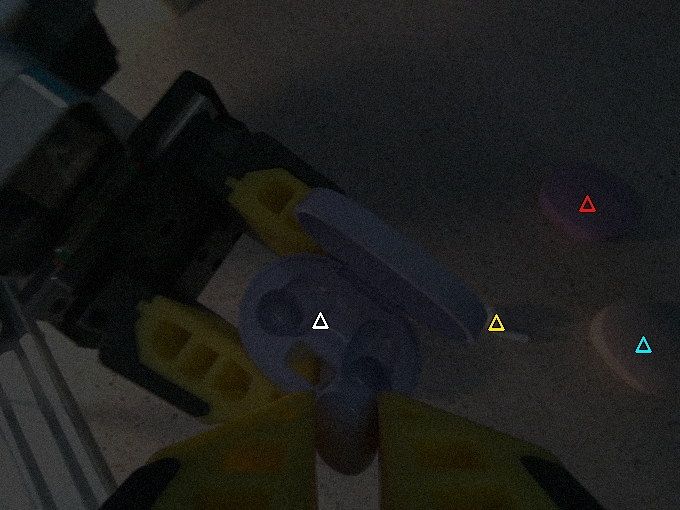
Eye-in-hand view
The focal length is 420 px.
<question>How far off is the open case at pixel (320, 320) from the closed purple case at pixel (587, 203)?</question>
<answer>About 222 millimeters.</answer>
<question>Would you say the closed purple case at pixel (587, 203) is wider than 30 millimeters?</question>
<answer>Yes.</answer>
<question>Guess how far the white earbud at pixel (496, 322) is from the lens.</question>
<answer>About 271 millimeters.</answer>
